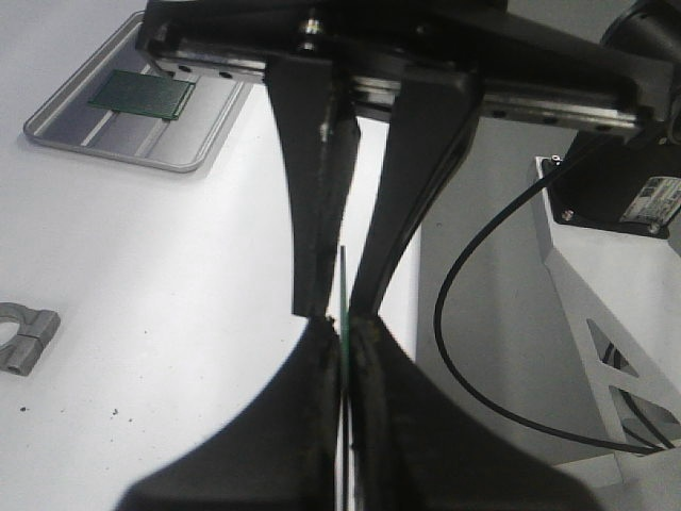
Prompt: What distance is there between point (48, 268) and point (246, 320)? I need it in cm. Number only.
Response: 13.5

Prompt: What distance is there between point (31, 475) and point (204, 464)? I need it in cm. Number only.
Response: 25.9

Prompt: What distance is there between point (127, 133) and point (507, 301)? I need it in cm. Number only.
Response: 119.1

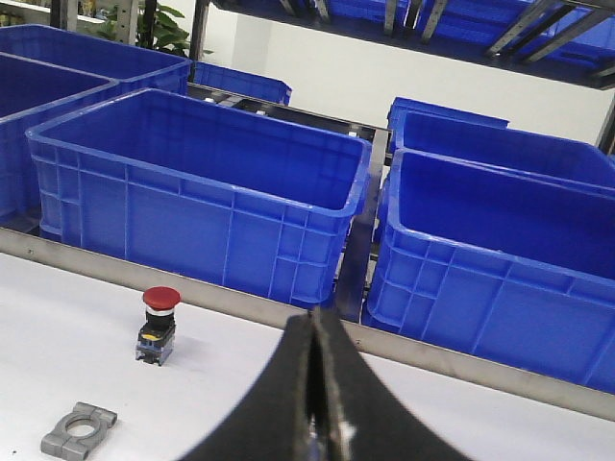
Prompt: What distance is there between point (207, 347) and point (267, 266)? I need it in cm. Number only.
Response: 12.3

Prompt: What distance is there between point (33, 273) and point (435, 123)? I need it in cm. Number only.
Response: 87.0

Prompt: What distance is there between point (260, 95) and point (516, 295)? I need it in cm. Number only.
Response: 169.5

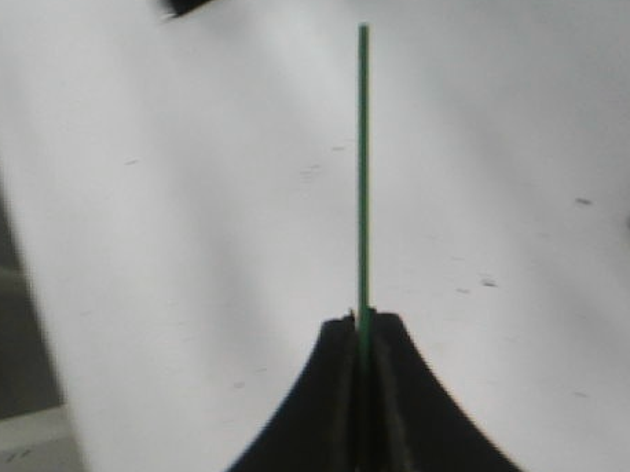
Prompt: What distance is there between point (384, 222) and point (138, 270)? I need it in cm. Number only.
Response: 10.6

Prompt: What distance is there between point (407, 88) and point (533, 43)? I need it in cm. Number only.
Response: 5.8

Prompt: What distance is there between point (248, 0) and point (69, 409)? I need it in cm. Number only.
Response: 20.2

